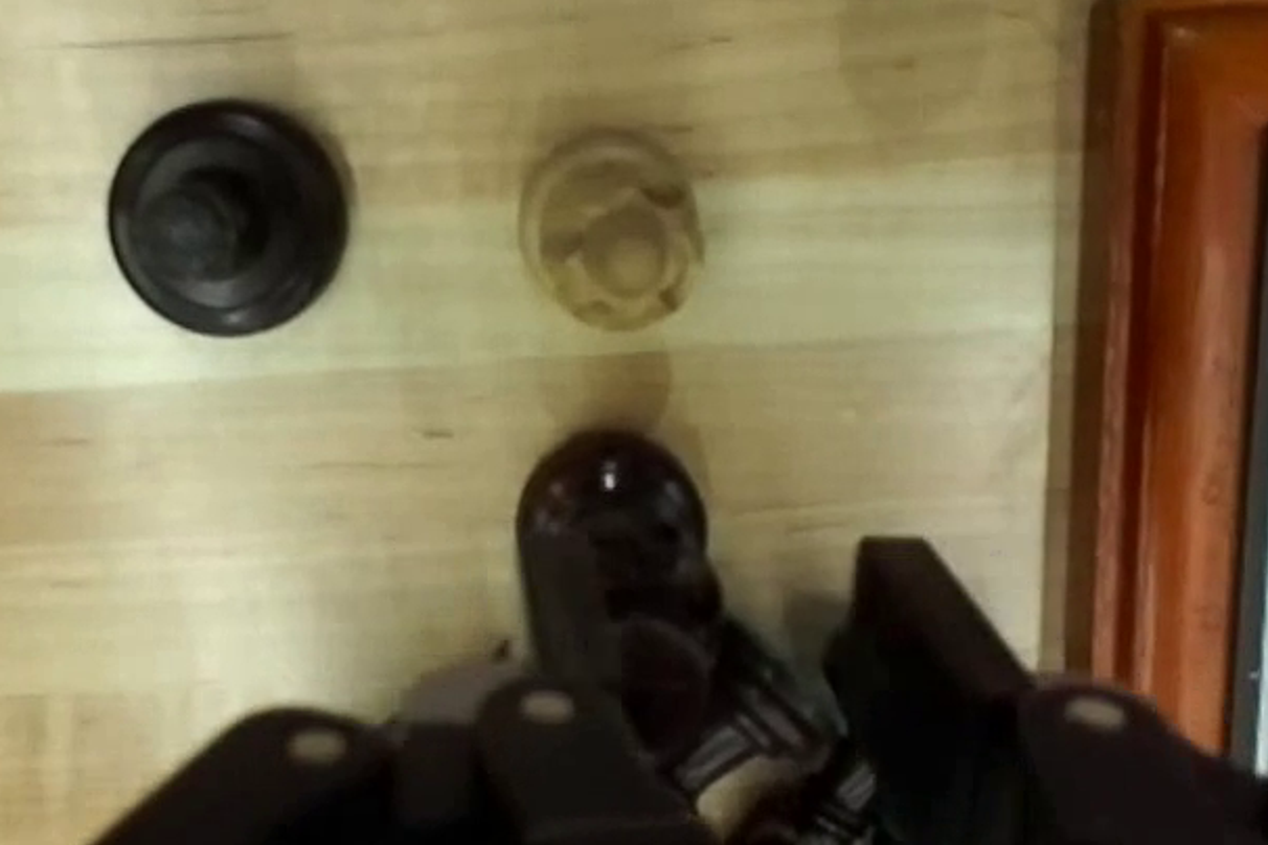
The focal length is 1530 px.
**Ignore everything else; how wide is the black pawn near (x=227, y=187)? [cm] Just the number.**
3.5

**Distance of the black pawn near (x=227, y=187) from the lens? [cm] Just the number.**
22.7

